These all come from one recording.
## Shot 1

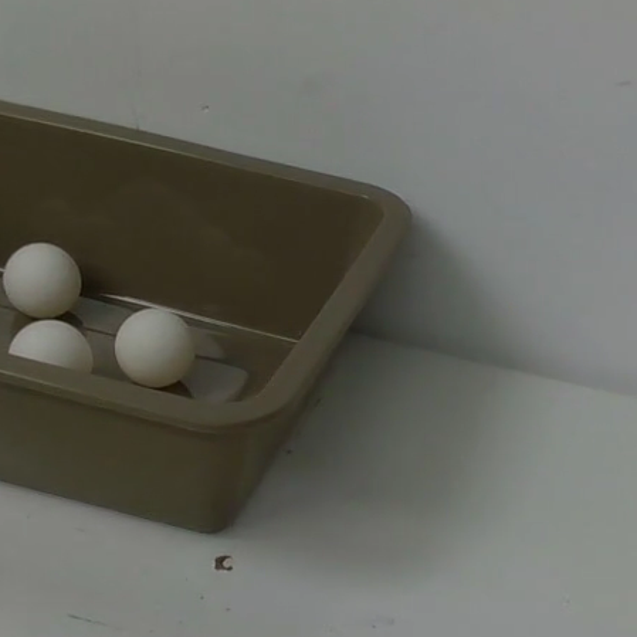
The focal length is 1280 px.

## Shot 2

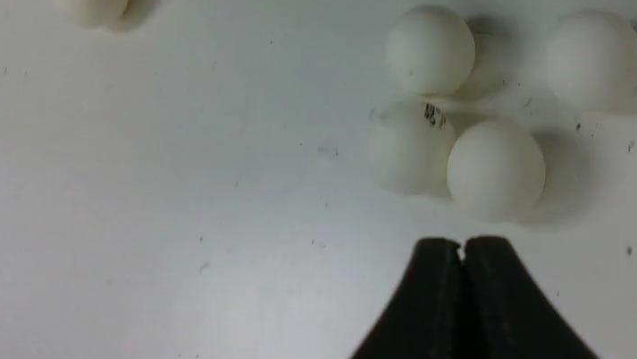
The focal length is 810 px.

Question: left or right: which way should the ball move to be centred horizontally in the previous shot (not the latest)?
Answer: right

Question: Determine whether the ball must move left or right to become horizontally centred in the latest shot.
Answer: left

